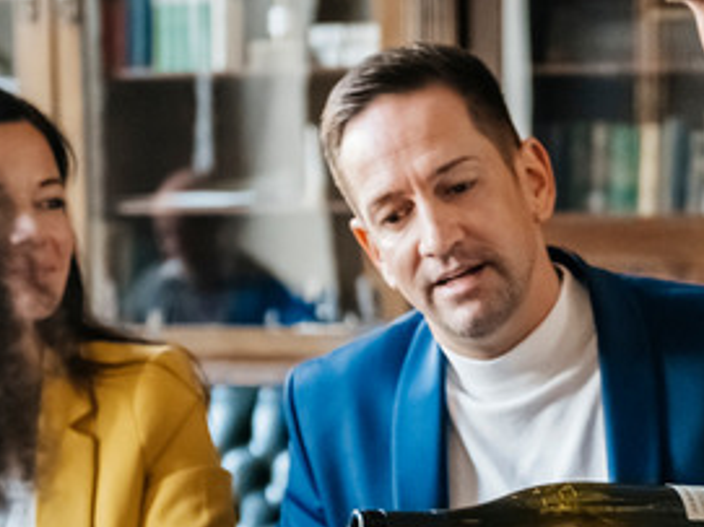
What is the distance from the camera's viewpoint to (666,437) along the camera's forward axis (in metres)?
1.94

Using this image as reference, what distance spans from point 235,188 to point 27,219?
260cm

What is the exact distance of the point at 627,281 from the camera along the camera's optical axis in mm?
2062

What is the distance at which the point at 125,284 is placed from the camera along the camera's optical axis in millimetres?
4835

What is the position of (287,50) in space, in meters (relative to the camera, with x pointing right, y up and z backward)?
(-0.14, 0.48, -4.72)

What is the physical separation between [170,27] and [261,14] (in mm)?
213

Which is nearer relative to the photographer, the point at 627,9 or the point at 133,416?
the point at 133,416

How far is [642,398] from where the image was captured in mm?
1947

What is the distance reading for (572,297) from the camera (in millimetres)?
2060

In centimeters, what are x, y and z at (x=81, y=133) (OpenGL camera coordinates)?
(-61, 29, -479)

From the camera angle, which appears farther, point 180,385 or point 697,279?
point 697,279

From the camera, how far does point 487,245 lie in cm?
198

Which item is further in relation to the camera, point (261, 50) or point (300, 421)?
point (261, 50)

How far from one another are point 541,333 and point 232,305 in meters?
2.77

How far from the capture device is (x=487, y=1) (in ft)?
14.6

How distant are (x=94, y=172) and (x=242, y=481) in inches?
36.1

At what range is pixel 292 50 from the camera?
4.71 meters

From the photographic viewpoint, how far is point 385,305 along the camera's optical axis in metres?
4.59

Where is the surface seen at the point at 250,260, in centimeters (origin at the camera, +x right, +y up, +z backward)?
(-23, 1, -475)

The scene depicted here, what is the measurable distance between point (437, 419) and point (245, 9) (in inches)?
114

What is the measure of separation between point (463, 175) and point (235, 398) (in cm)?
243
